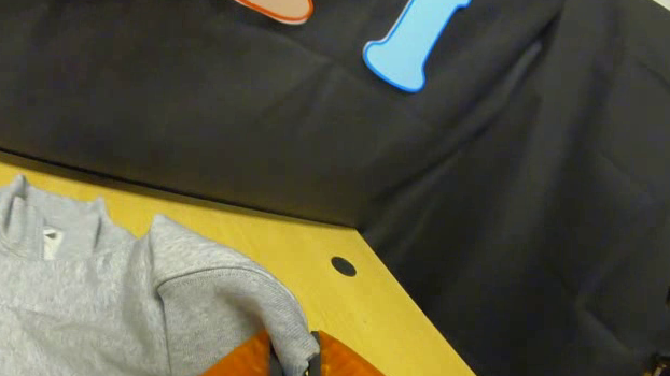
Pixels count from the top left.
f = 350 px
Q: How far back from the lens is pixel x=470, y=167? (Unit: centimeters)
A: 59.3
Q: How far back from the lens is the yellow table at pixel x=398, y=345? (Unit: centimeters)
A: 45.9
Q: How far back from the lens is pixel x=405, y=58? (Unit: centimeters)
A: 46.2
